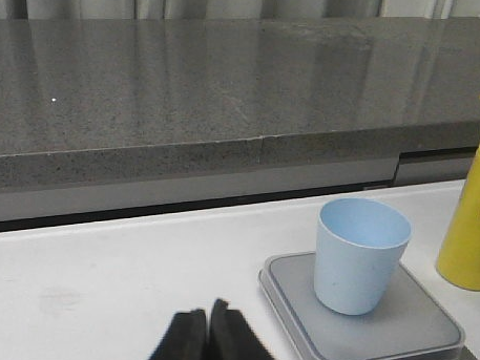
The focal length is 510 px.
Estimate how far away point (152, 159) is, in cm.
58.5
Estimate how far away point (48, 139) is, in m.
0.575
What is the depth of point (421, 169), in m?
0.736
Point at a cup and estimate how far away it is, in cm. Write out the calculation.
Pixel: (363, 233)
Edges: (327, 306), (375, 201)
Apparent size = √((375 − 327)² + (306 − 201)²) = 115 px
Physical size ≈ 10.0 cm
Depth = focal length × physical size / apparent size = 510 × 10.0 / 115 = 44.3 cm
